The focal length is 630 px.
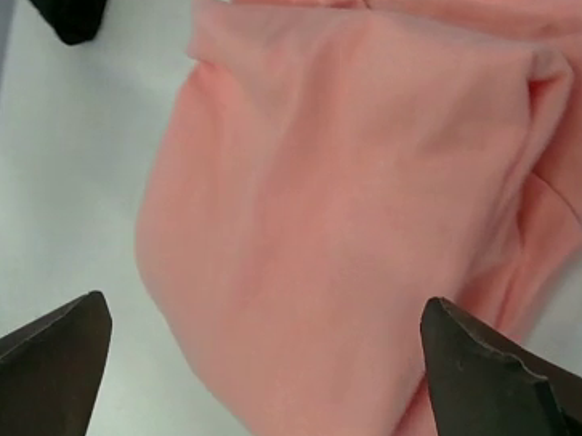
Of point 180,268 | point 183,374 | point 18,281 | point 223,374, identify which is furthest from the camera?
point 18,281

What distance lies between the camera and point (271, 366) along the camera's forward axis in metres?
0.267

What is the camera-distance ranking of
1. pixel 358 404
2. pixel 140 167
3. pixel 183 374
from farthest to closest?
pixel 140 167 → pixel 183 374 → pixel 358 404

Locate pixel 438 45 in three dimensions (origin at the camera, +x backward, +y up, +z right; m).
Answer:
(-0.208, 0.056, 0.048)

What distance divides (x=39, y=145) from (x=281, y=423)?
470 mm

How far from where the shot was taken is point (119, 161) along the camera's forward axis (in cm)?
48.3

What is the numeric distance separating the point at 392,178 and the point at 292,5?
4.67 inches

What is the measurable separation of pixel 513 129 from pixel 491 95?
0.013 metres

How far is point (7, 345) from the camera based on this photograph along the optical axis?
0.349 ft

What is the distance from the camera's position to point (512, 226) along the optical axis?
8.13 inches

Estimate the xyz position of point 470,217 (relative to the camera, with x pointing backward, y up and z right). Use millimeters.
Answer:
(-205, 0, 58)

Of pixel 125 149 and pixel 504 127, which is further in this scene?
pixel 125 149

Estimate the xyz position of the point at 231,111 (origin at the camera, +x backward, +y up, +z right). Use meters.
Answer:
(-0.326, 0.055, -0.031)

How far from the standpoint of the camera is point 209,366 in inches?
11.90

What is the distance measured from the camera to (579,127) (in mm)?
202

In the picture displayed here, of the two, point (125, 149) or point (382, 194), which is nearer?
point (382, 194)

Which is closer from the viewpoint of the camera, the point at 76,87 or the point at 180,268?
the point at 180,268

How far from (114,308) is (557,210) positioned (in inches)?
14.09

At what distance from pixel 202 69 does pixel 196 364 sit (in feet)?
0.516

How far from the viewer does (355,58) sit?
237mm

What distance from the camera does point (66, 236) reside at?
21.99 inches

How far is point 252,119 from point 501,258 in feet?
0.481

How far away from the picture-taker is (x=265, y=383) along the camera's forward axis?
26.8 centimetres
